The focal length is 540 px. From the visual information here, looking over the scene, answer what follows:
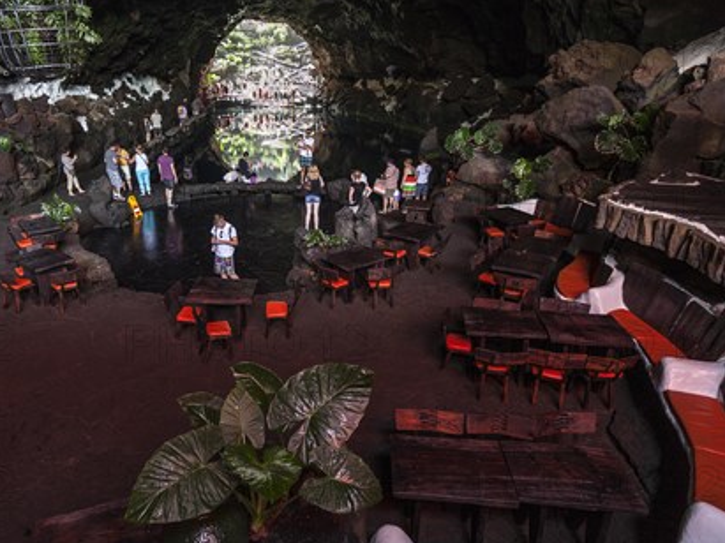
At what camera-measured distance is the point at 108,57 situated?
2132cm

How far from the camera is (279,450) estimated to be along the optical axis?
3721mm

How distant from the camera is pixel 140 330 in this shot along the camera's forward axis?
7991mm

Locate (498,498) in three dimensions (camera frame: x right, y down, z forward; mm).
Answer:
(1037, 1764, 4479)

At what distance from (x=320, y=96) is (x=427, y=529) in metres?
50.2

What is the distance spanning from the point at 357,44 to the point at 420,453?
39.3 meters

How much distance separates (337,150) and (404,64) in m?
12.2

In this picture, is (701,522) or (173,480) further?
(701,522)

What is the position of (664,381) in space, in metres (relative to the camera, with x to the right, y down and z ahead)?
(3.33, 1.22, 6.59)

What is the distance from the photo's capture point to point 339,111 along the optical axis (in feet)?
142

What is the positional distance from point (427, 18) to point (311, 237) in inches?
934

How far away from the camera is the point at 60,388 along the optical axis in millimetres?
6516

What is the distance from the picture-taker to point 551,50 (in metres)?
23.3

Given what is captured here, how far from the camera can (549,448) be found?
5.06 m

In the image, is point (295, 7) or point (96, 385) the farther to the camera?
point (295, 7)

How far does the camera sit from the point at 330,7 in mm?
38089

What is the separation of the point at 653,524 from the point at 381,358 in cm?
342

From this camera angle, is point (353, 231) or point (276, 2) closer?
point (353, 231)

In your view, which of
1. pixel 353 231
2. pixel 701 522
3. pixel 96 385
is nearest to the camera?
pixel 701 522

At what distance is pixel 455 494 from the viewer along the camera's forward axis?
4.47m

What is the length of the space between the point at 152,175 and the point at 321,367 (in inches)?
681

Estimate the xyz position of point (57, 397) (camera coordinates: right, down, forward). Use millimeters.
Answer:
(-3742, 1549, 6341)

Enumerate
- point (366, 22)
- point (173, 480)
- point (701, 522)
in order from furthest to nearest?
1. point (366, 22)
2. point (701, 522)
3. point (173, 480)
